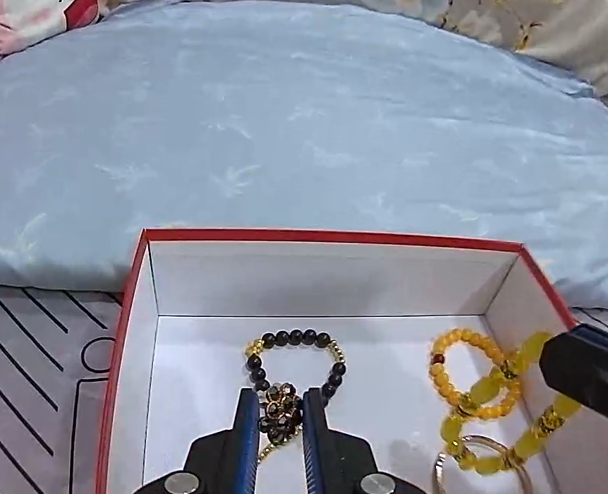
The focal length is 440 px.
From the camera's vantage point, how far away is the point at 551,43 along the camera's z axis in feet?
2.954

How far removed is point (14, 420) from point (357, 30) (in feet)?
2.844

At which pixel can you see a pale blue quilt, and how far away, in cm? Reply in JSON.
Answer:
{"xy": [279, 111], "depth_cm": 42.6}

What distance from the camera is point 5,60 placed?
20.23 inches

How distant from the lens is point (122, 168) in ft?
0.994

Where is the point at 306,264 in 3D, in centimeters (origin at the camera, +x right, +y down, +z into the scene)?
(0.1, 1.0, 24.0)

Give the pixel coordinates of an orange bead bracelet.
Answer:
(456, 345)

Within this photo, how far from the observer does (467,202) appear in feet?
1.135

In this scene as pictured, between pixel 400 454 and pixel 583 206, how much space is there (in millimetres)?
363

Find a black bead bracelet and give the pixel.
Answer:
(300,336)

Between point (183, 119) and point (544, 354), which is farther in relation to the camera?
point (183, 119)

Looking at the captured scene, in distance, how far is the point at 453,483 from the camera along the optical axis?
7.53 inches

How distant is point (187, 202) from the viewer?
28.2 centimetres

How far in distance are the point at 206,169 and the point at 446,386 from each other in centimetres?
22.5

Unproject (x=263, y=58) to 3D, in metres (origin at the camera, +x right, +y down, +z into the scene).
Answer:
(-0.054, -0.269, 0.576)

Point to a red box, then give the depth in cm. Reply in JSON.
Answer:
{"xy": [336, 237], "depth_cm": 23.5}

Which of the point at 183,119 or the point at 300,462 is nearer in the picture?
the point at 300,462

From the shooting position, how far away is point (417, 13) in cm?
90.9

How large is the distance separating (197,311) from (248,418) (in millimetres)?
156

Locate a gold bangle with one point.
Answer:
[484, 483]

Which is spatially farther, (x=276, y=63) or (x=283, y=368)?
(x=276, y=63)

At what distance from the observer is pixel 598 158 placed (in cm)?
57.5
